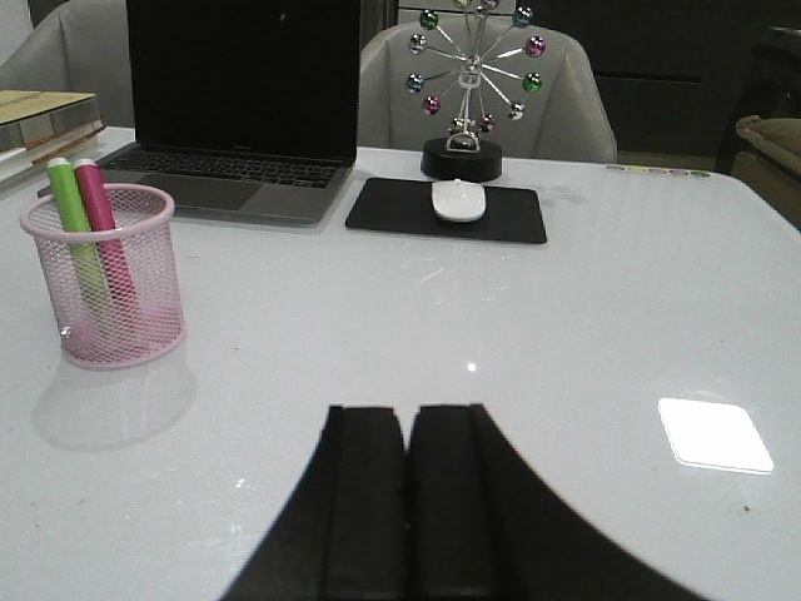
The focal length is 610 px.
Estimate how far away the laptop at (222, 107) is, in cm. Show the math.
Physical span ≈ 29.6 cm
Endpoints: (134, 104), (356, 113)
Span in the image = sqrt((356 - 134)^2 + (113 - 104)^2) = 222 px
Depth = focal length * physical span / span in the image = 610 * 29.6 / 222 = 81.3 cm
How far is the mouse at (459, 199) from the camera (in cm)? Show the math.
Physical span ≈ 5.6 cm
Endpoints: (432, 199), (484, 199)
Span in the image = 484 - 432 = 52 px
Depth = focal length * physical span / span in the image = 610 * 5.6 / 52 = 65.7 cm
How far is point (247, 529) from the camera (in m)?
0.30
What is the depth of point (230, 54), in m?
0.78
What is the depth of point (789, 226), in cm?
69.0
